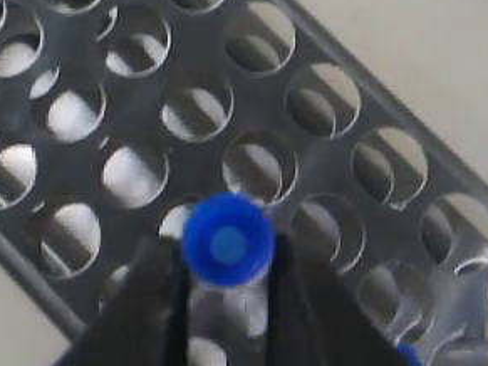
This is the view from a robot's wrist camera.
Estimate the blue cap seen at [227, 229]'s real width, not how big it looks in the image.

1.1cm

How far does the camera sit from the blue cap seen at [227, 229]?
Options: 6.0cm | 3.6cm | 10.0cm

10.0cm

